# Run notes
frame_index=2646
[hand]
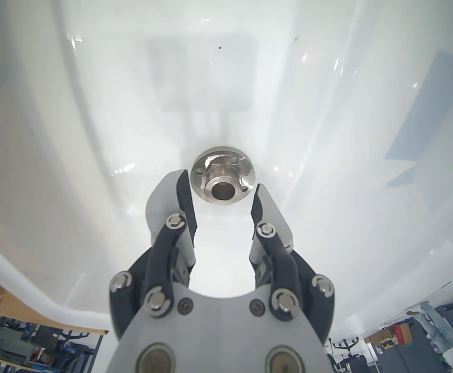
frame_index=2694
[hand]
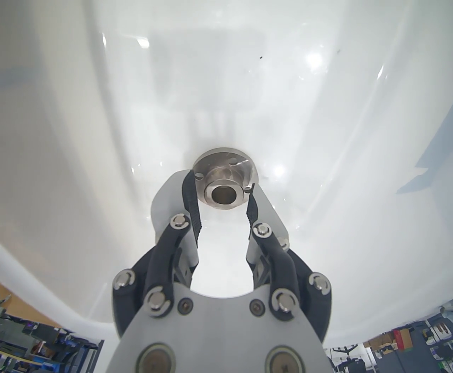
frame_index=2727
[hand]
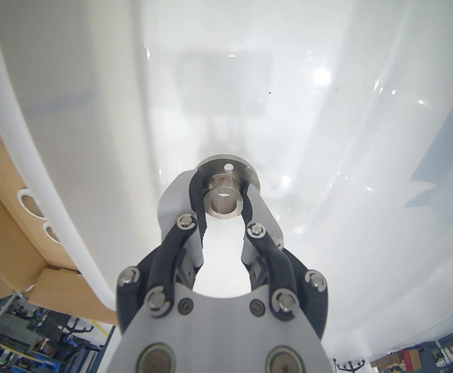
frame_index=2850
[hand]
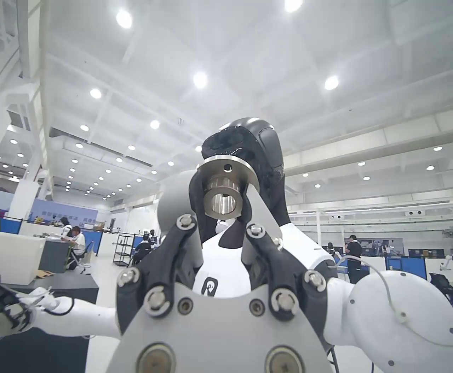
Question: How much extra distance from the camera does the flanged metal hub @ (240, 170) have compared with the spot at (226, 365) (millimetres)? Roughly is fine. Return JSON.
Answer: {"estimate_mm": 82}

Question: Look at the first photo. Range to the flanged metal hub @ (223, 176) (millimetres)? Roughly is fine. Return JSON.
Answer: {"estimate_mm": 128}

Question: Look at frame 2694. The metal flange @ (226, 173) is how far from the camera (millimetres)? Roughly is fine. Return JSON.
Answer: {"estimate_mm": 129}

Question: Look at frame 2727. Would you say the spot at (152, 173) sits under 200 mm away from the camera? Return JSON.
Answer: {"estimate": true}

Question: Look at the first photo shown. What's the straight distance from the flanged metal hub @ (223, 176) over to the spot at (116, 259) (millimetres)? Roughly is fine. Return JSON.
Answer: {"estimate_mm": 204}

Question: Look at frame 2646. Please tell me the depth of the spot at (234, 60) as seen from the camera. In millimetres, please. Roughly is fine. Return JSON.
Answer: {"estimate_mm": 103}

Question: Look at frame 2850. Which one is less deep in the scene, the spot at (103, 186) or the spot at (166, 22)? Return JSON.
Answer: {"estimate": "spot at (166, 22)"}

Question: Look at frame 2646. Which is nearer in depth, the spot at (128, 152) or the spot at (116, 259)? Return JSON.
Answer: {"estimate": "spot at (128, 152)"}

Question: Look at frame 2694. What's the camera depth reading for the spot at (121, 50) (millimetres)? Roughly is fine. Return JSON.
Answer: {"estimate_mm": 93}

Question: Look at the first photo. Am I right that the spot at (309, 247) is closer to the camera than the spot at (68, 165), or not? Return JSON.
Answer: {"estimate": false}

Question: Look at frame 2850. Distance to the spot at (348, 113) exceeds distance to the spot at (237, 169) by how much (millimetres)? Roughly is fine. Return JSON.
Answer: {"estimate_mm": 3667}

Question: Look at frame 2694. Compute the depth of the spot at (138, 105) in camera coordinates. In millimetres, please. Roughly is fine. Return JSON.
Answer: {"estimate_mm": 111}

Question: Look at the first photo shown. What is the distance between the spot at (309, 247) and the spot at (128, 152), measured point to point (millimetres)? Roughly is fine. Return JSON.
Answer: {"estimate_mm": 242}

